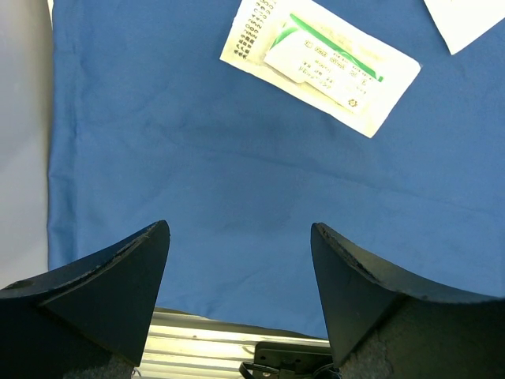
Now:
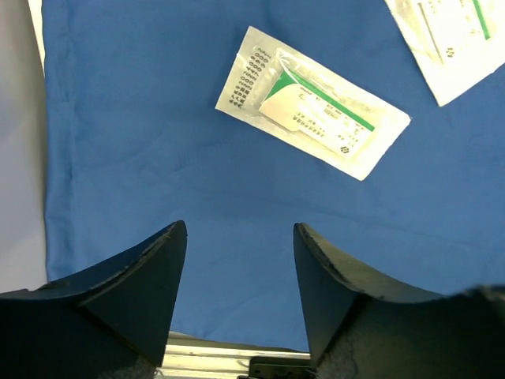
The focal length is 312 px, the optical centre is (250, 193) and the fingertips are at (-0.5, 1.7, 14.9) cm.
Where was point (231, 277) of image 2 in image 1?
[236, 248]
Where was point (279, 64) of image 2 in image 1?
[284, 10]
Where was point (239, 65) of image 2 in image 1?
[244, 13]
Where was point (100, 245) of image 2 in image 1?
[103, 210]
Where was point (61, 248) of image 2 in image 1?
[63, 209]
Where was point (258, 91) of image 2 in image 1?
[263, 39]
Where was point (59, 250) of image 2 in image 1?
[61, 212]
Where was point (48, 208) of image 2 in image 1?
[52, 167]
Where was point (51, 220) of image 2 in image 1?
[54, 179]
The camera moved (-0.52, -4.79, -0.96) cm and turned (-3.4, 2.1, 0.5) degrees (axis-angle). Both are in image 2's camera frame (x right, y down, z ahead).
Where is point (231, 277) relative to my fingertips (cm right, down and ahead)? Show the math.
Same point in image 1: (236, 248)
Lens distortion: small
With the camera's turn undone = (236, 248) rotated by (3.4, -2.1, -0.5) degrees = (225, 229)
Disparity in y = 229 - 277 = -48 px
Pixels from centre = 229 - 193 = 36 px
Depth = (focal length × move down - pixels from centre × move ahead) / disparity = (312 × (-4.79) - 36 × (-0.96)) / (-48) = (-1494.48 - (-34.56)) / (-48) = -1459.92 / (-48) = 30.4 cm
Right of the camera = (x - centre x) × depth / focal length = (231 - 250) × 30.4 / 312 = -1.9 cm
Down from the camera = (y - centre y) × depth / focal length = (277 - 193) × 30.4 / 312 = 8.2 cm
From the fingertips = (right, down, depth) - fingertips = (-1.9, 8.2, 30.4) - (-0.5, 1.7, 14.9) = (-1.4, 6.5, 15.5) cm
Between the fingers? no
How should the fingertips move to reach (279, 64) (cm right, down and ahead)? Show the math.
Same point in image 1: (284, 10)
Lens distortion: small
With the camera's turn undone = (284, 10) rotated by (3.4, -2.1, -0.5) degrees = (272, -15)
Disparity in y = -15 - 64 = -79 px
Pixels from centre = -15 - 193 = -208 px
Depth = (focal length × move down - pixels from centre × move ahead) / disparity = (312 × (-4.79) - (-208) × (-0.96)) / (-79) = (-1494.48 - 199.68) / (-79) = -1694.16 / (-79) = 21.4 cm
Right of the camera = (x - centre x) × depth / focal length = (279 - 250) × 21.4 / 312 = 2.0 cm
Down from the camera = (y - centre y) × depth / focal length = (64 - 193) × 21.4 / 312 = -8.8 cm
From the fingertips = (right, down, depth) - fingertips = (2.0, -8.8, 21.4) - (-0.5, 1.7, 14.9) = (2.5, -10.5, 6.5) cm
Between the fingers? no
